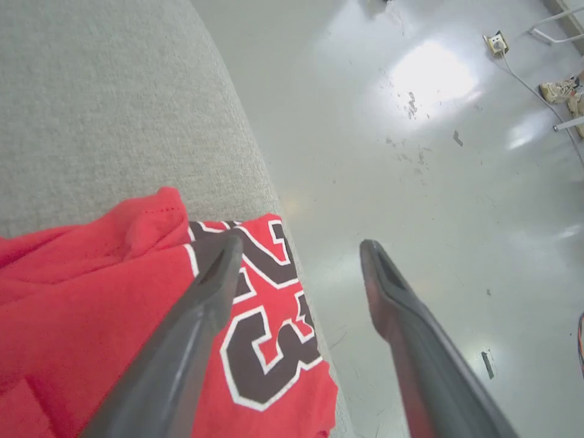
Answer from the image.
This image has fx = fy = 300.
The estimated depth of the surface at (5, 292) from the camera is 12 centimeters.
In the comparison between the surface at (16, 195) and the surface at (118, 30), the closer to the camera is the surface at (16, 195).
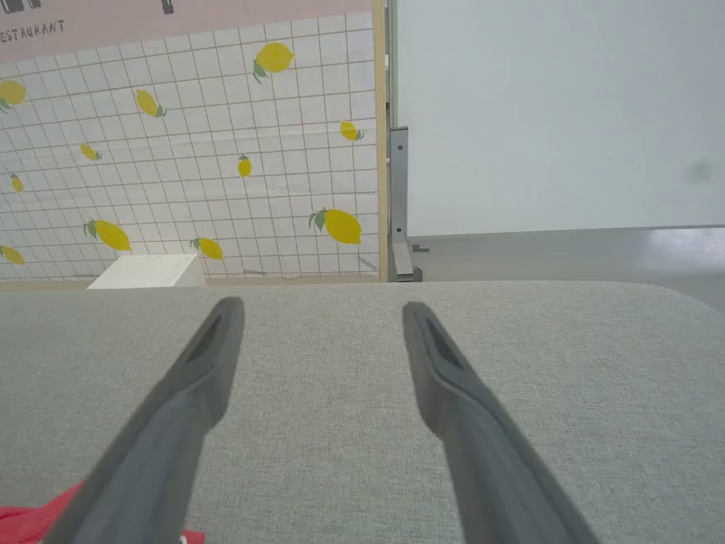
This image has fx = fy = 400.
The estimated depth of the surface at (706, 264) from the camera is 117 centimeters.
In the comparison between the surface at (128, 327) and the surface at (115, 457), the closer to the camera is the surface at (115, 457).
